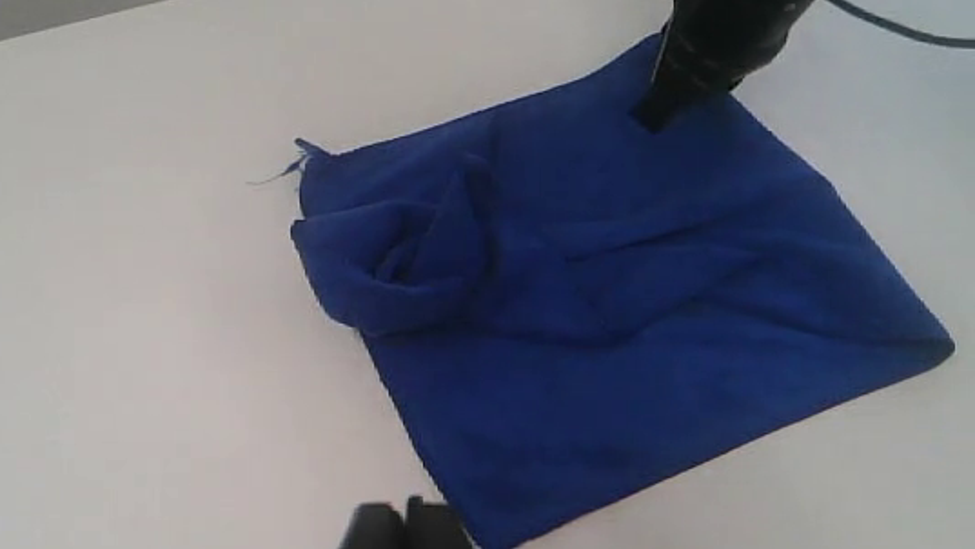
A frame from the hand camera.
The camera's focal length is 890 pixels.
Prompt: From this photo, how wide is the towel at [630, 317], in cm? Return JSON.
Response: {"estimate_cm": 29.4}

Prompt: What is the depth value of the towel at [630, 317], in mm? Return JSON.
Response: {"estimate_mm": 490}

